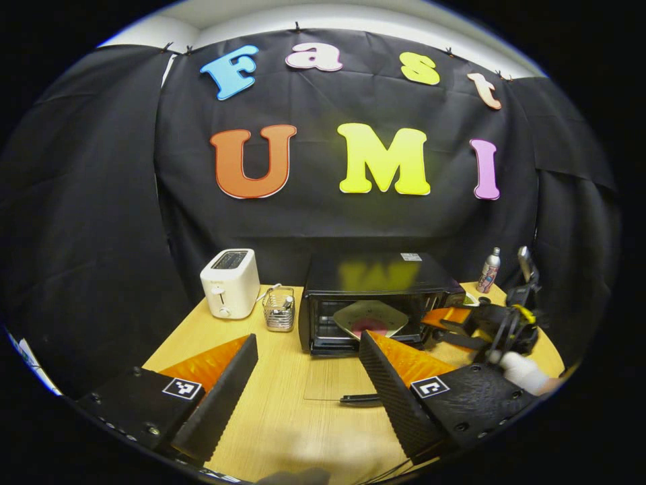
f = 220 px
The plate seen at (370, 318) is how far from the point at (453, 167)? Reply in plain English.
I'd say 696 millimeters.
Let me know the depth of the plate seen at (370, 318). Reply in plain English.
That's 459 millimeters.
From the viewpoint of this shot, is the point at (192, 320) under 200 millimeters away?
nope
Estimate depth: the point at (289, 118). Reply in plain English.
Looks like 636 millimeters.
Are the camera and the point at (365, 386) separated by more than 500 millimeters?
nope
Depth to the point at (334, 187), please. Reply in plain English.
Roughly 704 millimeters from the viewpoint.
